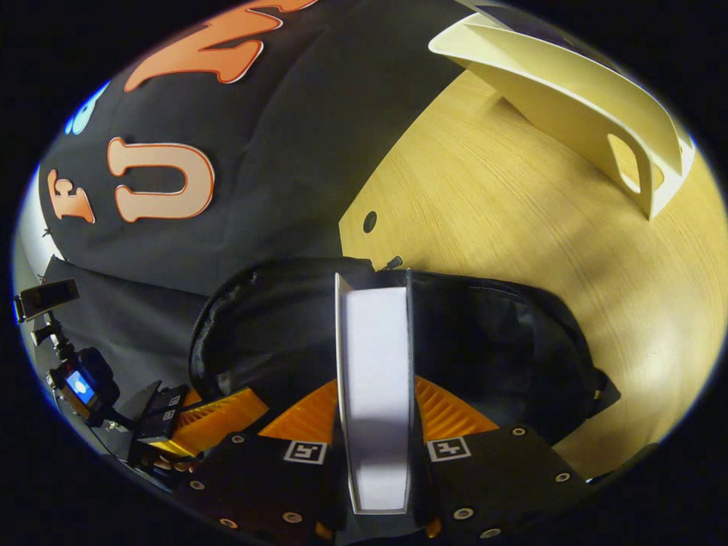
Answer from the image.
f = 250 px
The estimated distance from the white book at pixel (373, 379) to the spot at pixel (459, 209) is 308 millimetres.
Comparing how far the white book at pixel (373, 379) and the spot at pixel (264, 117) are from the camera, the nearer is the white book at pixel (373, 379).
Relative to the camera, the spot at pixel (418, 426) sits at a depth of 81 millimetres.
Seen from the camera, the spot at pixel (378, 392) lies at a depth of 101 millimetres.
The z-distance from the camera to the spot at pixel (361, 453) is 89 millimetres.
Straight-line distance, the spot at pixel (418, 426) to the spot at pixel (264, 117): 538 millimetres.
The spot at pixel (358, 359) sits 108 millimetres from the camera.
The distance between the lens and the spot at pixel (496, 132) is 265 millimetres.
